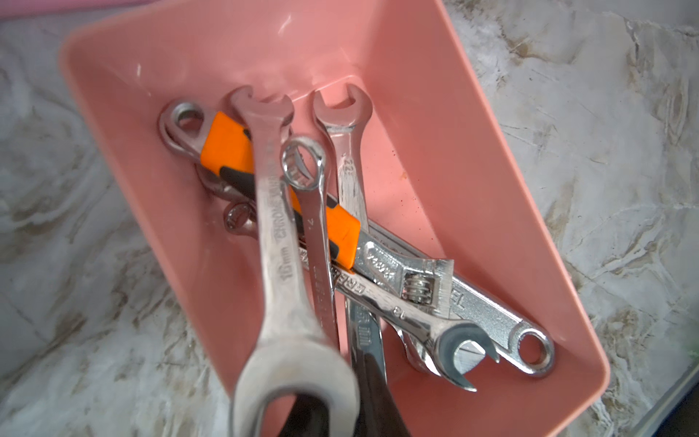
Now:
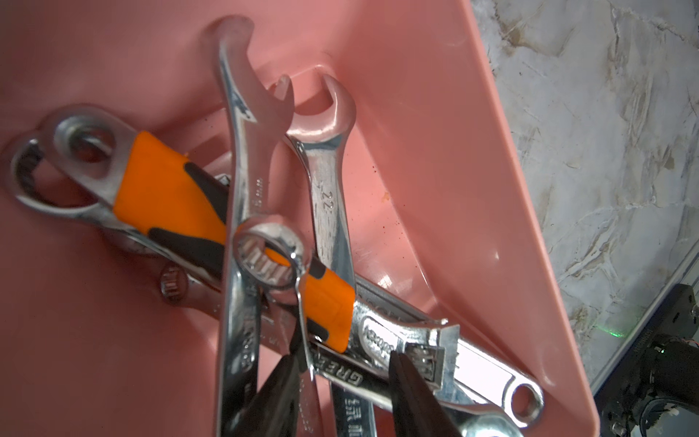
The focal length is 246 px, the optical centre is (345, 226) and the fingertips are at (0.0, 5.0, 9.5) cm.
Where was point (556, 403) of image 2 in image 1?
[567, 354]
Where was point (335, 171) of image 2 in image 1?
[355, 147]
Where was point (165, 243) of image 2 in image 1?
[228, 180]
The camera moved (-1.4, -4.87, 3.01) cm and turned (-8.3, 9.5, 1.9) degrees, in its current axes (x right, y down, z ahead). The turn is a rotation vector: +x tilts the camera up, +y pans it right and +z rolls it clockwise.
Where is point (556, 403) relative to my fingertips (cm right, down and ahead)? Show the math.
Same point in image 1: (567, 354)
Lens distortion: small
Corrected for the turn = (567, 354) rotated by (8.3, -9.5, -1.9) degrees = (496, 294)
Disparity in y = 294 − 403 = -109 px
Pixels from centre = 294 − 226 = 68 px
Depth = (focal length × move down − pixels from centre × move ahead) ÷ disparity = (246 × (-4.87) − 68 × 3.01) ÷ (-109) = (-1198.02 − 204.68) ÷ (-109) = -1402.7 ÷ (-109) = 12.9 cm
Right of the camera ≈ 11.1 cm
Down from the camera ≈ 8.7 cm
Offset = (right, down, depth) − fingertips = (11.1, 8.7, 12.9) − (0.0, 5.0, 9.5) = (11.1, 3.7, 3.4) cm
Between the fingers? no
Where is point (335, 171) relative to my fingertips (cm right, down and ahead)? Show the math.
Same point in image 1: (355, 147)
Lens distortion: small
Corrected for the turn = (355, 147) rotated by (8.3, -9.5, -1.9) degrees = (310, 105)
Disparity in y = 105 − 171 = -66 px
Pixels from centre = 105 − 226 = -121 px
Depth = (focal length × move down − pixels from centre × move ahead) ÷ disparity = (246 × (-4.87) − (-121) × 3.01) ÷ (-66) = (-1198.02 − (-364.21)) ÷ (-66) = -833.81 ÷ (-66) = 12.6 cm
Right of the camera = (x − centre x) × depth ÷ focal length = (335 − 345) × 12.6 ÷ 246 = -0.5 cm
Down from the camera = (y − centre y) × depth ÷ focal length = (171 − 226) × 12.6 ÷ 246 = -2.8 cm
Offset = (right, down, depth) − fingertips = (-0.5, -2.8, 12.6) − (0.0, 5.0, 9.5) = (-0.5, -7.8, 3.1) cm
Between the fingers? no
